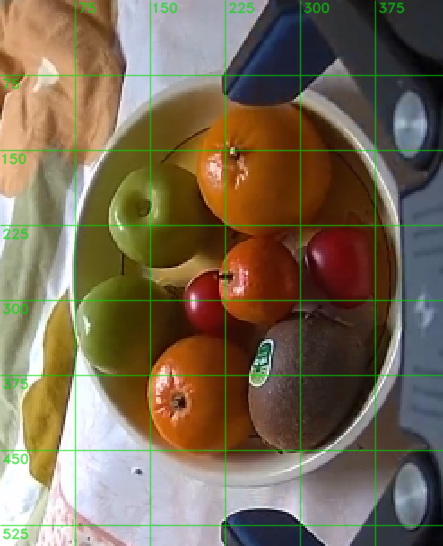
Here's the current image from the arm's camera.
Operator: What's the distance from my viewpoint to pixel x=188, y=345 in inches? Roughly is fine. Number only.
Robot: 12
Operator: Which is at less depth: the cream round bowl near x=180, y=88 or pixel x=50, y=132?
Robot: cream round bowl near x=180, y=88
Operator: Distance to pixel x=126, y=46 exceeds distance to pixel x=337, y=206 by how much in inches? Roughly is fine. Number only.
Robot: 13
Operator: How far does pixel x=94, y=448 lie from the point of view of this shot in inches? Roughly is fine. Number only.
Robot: 16
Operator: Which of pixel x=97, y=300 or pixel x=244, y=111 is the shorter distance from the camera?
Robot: pixel x=244, y=111
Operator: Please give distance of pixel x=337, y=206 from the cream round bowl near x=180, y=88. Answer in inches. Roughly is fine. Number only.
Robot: 4
